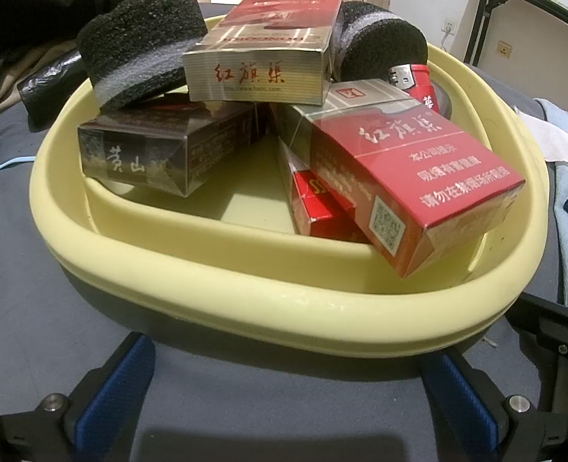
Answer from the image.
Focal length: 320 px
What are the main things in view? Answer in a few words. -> Yellow basin, cigarette boxes, black foam pieces, gripper fingers
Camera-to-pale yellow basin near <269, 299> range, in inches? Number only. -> 2.8
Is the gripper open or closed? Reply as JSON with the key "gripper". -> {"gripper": "open"}
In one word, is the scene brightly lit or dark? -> Bright
